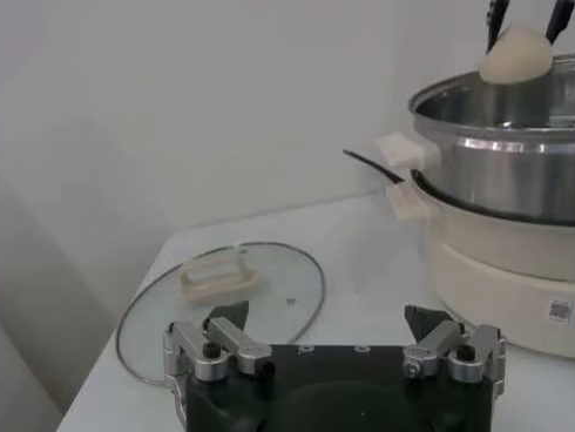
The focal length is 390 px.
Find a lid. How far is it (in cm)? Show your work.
Pixel: (266, 274)
Opposite edges: (116, 340), (321, 273)
Apparent span = √((321 − 116)² + (340 − 273)²) = 216 px
Physical span ≈ 27.7 cm
Distance from the camera = focal length × physical span / apparent span = 390 × 27.7 / 216 = 50.0 cm
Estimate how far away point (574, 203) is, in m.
0.274
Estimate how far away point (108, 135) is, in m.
0.660
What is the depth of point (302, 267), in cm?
54.8
